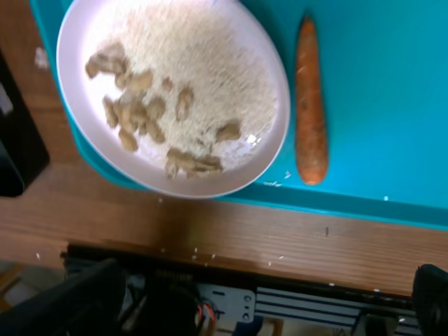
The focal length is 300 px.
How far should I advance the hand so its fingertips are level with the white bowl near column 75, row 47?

I'd say 17.6 cm.

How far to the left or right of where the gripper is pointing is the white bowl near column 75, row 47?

14.9 cm to the left.

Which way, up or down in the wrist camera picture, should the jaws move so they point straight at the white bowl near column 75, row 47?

Up, in its own frame.

